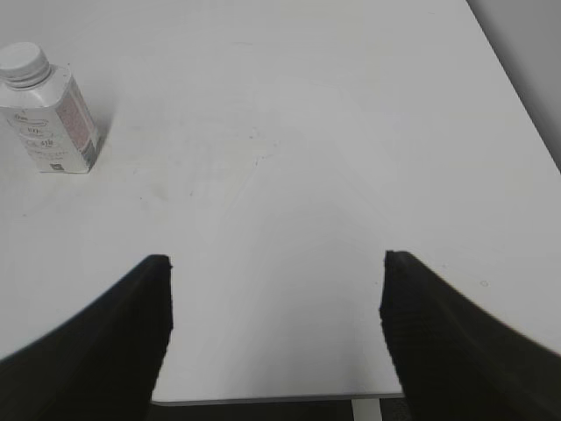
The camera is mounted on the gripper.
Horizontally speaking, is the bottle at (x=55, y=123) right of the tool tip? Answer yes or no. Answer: No.
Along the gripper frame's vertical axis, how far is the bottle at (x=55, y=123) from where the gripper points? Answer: It's 3 centimetres down in the gripper's frame.
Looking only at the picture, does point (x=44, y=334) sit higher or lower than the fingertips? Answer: Point (x=44, y=334) is lower in the picture.
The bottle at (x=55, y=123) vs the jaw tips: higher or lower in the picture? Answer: In the picture, the bottle at (x=55, y=123) appears higher than the jaw tips.
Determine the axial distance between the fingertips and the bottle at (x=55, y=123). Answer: 29 centimetres in the pointing direction.
